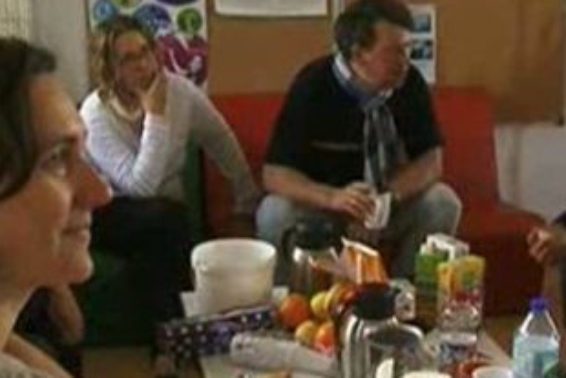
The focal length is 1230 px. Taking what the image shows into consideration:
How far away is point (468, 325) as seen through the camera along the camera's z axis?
2.44 m

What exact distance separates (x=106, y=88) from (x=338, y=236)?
89 centimetres

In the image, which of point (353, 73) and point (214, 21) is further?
point (214, 21)

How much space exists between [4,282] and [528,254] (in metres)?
2.95

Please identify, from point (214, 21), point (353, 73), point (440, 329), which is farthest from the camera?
point (214, 21)

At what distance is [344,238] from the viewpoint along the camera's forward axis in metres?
3.29

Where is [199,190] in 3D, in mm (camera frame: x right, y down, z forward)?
(-273, 6, 4046)

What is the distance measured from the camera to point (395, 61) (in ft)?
11.4

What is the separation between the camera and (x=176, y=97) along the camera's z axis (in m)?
3.73

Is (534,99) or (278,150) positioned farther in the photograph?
(534,99)

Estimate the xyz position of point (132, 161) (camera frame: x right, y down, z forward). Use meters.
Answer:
(-0.44, -0.08, 3.61)

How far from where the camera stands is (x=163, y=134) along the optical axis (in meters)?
3.58

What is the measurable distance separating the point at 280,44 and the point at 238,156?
589mm

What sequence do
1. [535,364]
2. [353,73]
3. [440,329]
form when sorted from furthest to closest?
[353,73], [440,329], [535,364]

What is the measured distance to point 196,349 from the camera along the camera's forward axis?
254cm

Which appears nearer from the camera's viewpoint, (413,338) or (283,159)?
(413,338)

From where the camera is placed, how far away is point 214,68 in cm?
429

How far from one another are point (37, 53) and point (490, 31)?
3504mm

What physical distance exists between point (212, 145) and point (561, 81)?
4.54 ft

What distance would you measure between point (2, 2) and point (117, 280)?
42.6 inches

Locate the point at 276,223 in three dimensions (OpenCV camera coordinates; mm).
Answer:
(-19, 102, 3626)

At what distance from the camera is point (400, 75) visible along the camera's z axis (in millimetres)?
3541

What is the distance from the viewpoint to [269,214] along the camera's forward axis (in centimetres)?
366
